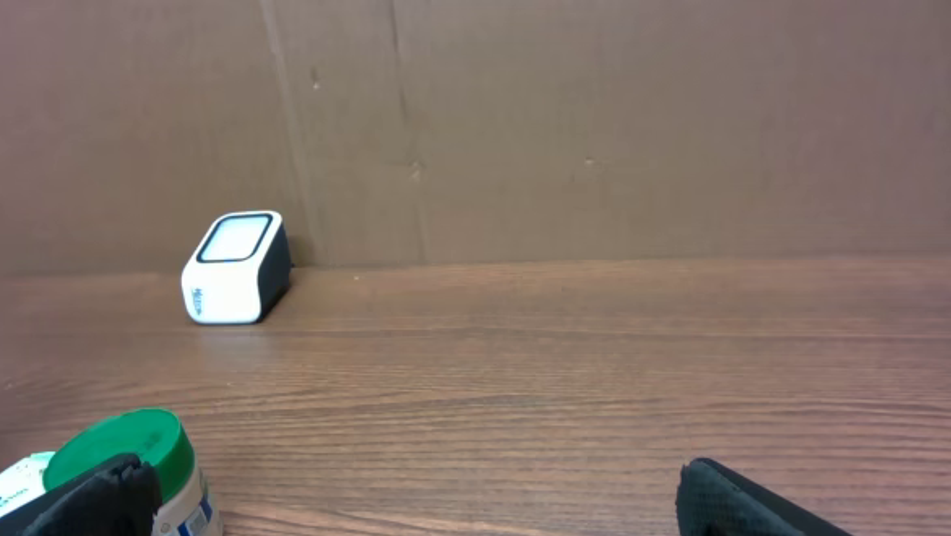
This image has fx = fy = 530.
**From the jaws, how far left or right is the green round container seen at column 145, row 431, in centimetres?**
left 15.0

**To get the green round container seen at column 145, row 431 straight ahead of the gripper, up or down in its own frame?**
down

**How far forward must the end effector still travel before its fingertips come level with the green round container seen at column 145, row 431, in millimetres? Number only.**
148

